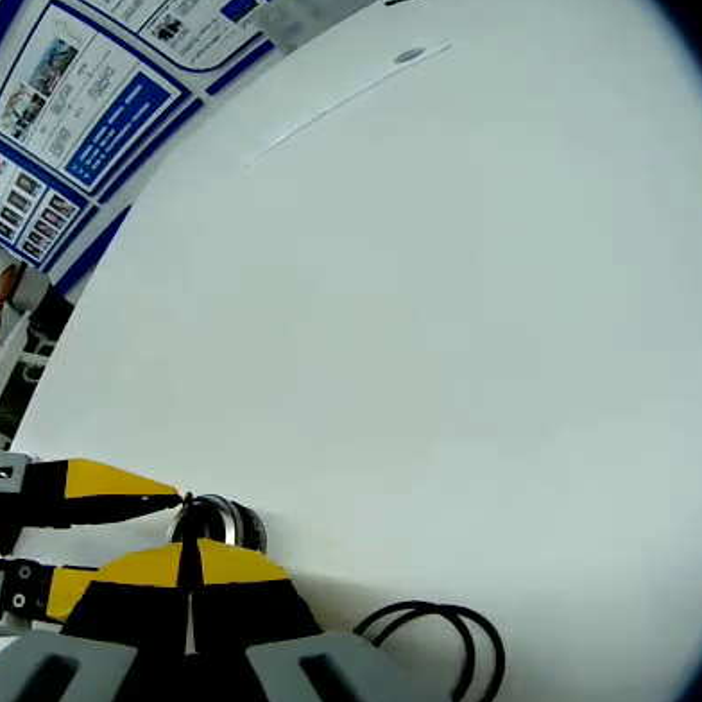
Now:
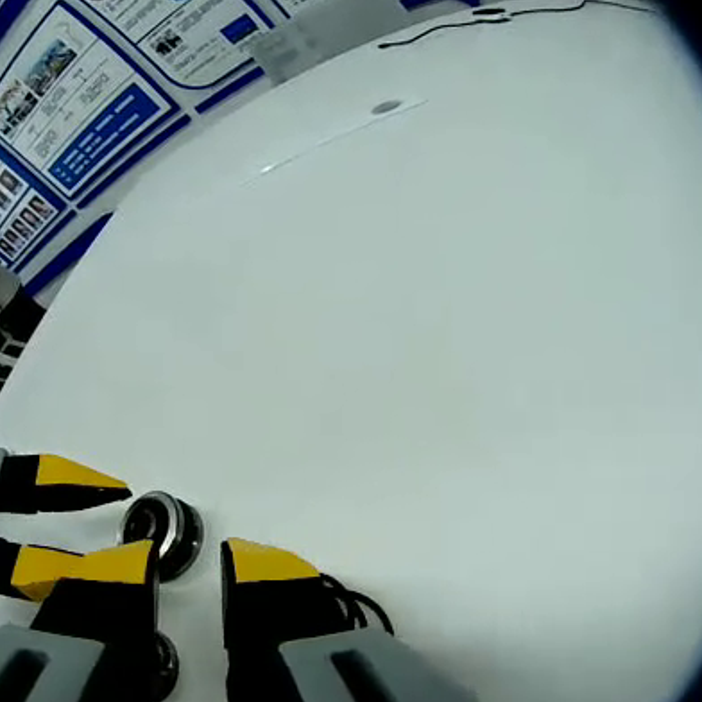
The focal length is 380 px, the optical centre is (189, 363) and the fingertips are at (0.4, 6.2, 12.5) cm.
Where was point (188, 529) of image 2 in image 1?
[249, 534]
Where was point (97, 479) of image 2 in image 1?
[139, 485]
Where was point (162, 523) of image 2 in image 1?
[216, 529]
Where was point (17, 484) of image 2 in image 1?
[41, 499]
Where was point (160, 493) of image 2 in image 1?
[211, 496]
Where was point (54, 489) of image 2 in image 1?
[87, 501]
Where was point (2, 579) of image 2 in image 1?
[36, 609]
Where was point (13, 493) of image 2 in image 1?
[38, 509]
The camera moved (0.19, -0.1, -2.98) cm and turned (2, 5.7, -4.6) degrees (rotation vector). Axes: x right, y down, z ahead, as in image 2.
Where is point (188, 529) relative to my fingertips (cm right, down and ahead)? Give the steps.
Match in image 1: (249, 534)
Lens distortion: too large to triangulate
Estimated depth ~ 16.3 cm
Right of the camera ~ 0.0 cm
Down from the camera ~ 7.6 cm
Offset = (right, down, depth) - fingertips = (0.0, 7.6, 16.3) - (0.4, 6.2, 12.5) = (-0.4, 1.4, 3.8) cm
If I closed now, would that point be between the fingertips? no
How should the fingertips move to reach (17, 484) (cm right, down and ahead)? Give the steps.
Match in image 1: (41, 499)
Lens distortion: too large to triangulate
Estimated depth ~ 16.9 cm
Right of the camera ~ -8.6 cm
Down from the camera ~ 6.0 cm
Offset = (right, down, depth) - fingertips = (-8.6, 6.0, 16.9) - (0.4, 6.2, 12.5) = (-9.0, -0.2, 4.4) cm
If I closed now, would that point be between the fingertips? no
